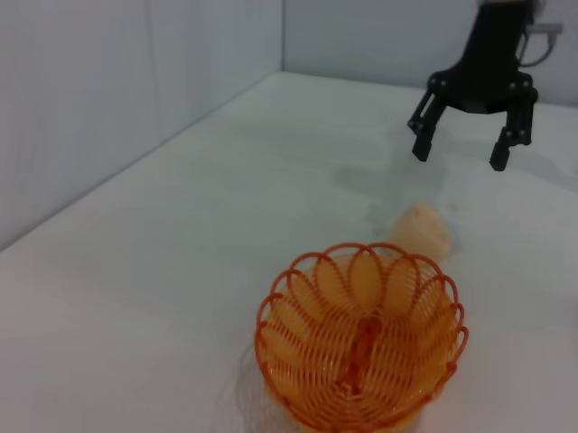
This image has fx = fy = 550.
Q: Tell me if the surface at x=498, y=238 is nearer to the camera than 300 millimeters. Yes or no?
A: no
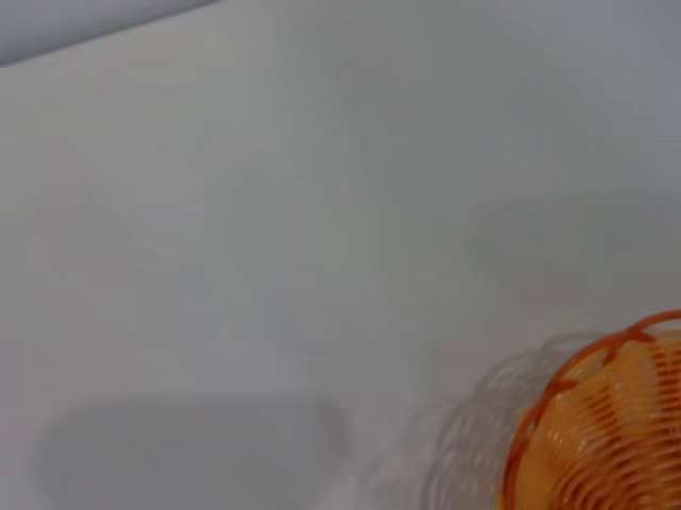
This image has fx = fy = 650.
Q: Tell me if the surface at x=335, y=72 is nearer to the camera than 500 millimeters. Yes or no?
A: yes
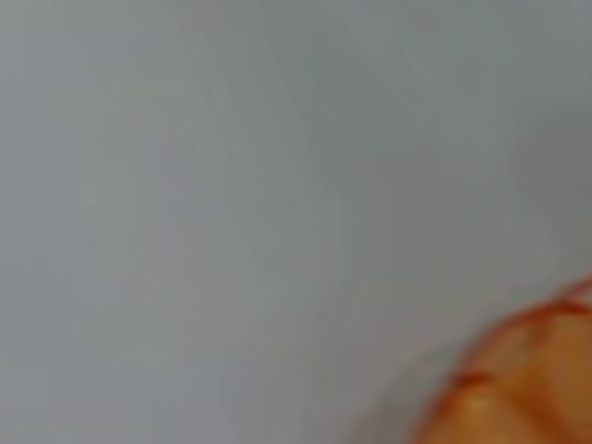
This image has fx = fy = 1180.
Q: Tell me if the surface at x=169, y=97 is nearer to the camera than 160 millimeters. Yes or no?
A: no
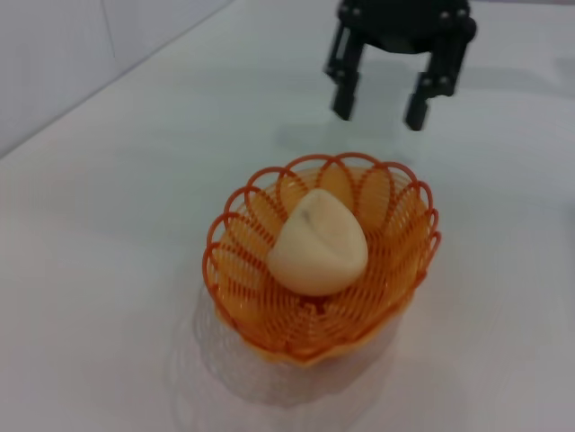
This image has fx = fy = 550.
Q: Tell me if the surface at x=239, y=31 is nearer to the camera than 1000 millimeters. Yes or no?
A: yes
